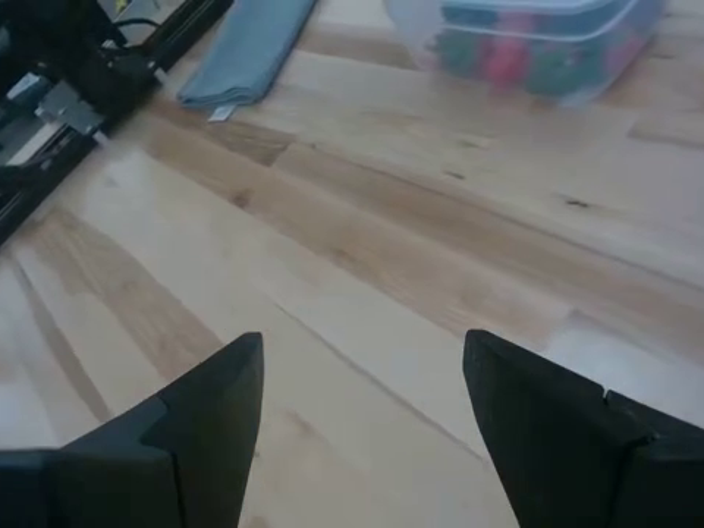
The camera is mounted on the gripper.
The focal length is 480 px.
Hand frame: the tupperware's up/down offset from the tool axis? up: 7.7 cm
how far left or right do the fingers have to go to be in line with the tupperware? right: 12.3 cm
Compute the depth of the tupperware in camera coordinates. 27.0 cm
